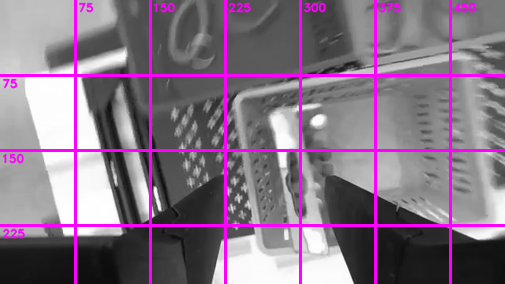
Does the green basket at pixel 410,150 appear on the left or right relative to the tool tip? right
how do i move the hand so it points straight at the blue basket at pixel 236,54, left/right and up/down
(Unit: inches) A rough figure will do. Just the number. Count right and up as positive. -1, 2
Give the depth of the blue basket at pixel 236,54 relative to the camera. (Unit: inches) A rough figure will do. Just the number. 9
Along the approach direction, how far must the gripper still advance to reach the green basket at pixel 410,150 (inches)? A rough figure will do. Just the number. 4
